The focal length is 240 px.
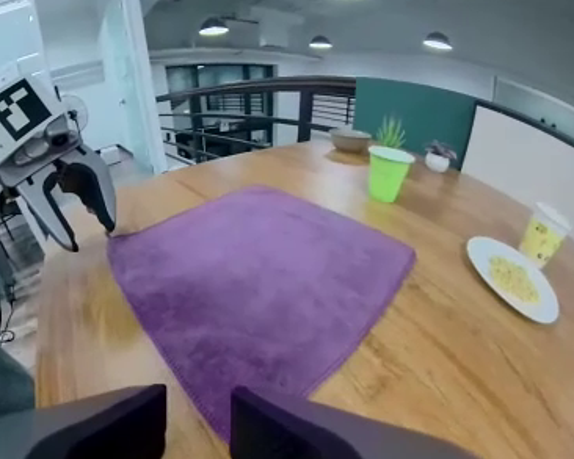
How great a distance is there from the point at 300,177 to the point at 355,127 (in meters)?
0.64

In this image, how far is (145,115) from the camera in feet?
7.53

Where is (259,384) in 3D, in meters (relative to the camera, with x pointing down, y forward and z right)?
(0.103, 0.138, -0.013)

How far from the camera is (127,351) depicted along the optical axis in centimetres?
13.7

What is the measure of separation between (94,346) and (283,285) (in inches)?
7.07

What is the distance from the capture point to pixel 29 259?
1.15 metres

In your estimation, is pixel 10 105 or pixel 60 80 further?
pixel 60 80

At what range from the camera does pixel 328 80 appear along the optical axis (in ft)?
3.46

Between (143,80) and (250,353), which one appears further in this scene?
(143,80)

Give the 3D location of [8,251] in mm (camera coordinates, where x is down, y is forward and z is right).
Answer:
(75, 1161, -2447)

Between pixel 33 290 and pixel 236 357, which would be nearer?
pixel 236 357

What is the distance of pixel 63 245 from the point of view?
6.95 inches

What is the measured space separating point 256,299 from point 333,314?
0.223 feet

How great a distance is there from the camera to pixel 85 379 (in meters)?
0.11

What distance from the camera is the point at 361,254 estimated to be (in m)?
0.28

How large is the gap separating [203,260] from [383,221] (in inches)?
10.31

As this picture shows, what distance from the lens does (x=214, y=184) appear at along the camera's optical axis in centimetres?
43.4

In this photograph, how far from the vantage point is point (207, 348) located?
15.5 centimetres

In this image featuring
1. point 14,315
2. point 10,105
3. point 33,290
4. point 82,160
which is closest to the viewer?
point 10,105

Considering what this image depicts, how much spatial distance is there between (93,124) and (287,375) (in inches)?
190.14

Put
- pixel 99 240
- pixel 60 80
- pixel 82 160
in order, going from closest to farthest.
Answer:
pixel 82 160
pixel 99 240
pixel 60 80

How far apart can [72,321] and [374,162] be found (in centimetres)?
46.6

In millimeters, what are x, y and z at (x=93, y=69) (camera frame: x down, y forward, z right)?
(-2986, 2849, -2962)
